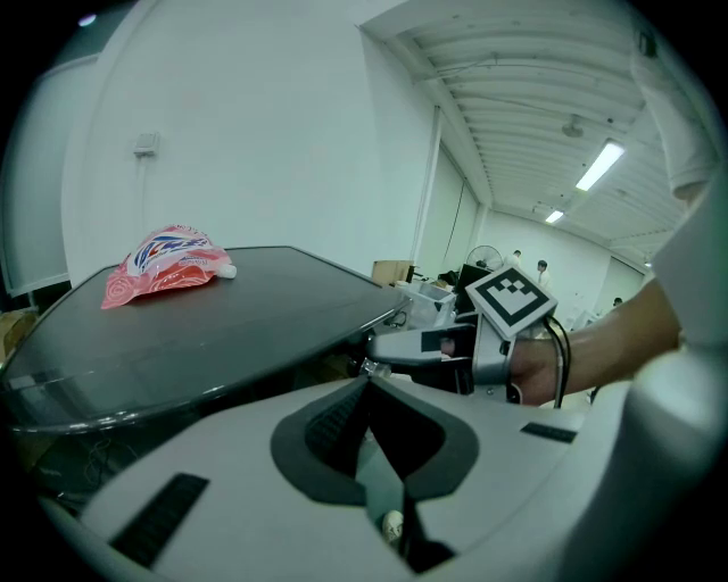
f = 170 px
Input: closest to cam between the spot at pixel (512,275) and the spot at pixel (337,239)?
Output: the spot at pixel (512,275)
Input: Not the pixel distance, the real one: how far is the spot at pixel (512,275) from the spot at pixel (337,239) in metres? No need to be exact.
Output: 0.97 meters
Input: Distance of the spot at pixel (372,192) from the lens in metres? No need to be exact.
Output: 1.06 meters
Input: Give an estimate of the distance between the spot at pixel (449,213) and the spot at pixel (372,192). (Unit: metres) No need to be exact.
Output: 2.05 meters
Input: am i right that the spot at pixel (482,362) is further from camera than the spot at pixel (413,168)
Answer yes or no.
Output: no
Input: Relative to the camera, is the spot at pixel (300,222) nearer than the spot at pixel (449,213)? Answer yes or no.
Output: yes
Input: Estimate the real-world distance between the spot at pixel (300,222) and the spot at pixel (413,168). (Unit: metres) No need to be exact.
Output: 1.14 meters
